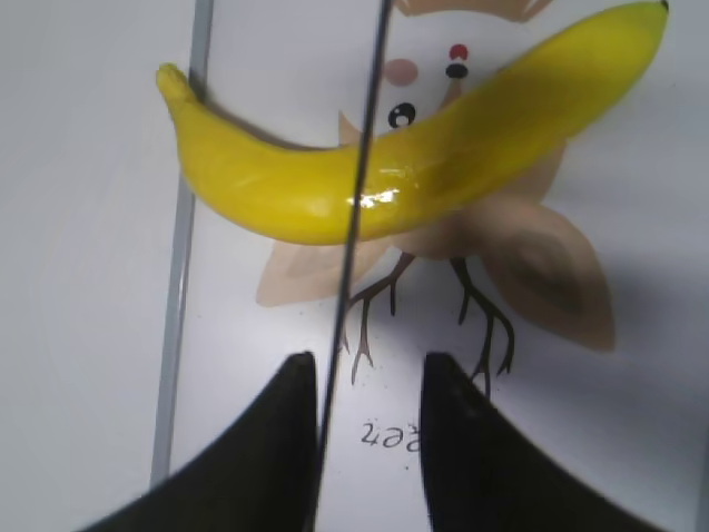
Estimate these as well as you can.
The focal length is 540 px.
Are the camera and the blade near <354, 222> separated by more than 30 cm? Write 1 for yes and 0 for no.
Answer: 0
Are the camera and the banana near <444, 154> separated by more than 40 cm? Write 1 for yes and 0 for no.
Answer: 0
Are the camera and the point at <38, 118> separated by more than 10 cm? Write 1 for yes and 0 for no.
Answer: 1
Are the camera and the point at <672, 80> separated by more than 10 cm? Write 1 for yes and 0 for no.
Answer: 1
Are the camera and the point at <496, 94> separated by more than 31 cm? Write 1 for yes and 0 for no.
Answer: 0
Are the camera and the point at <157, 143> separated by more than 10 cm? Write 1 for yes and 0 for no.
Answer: 1
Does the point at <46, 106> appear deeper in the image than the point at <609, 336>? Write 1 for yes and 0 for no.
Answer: 1
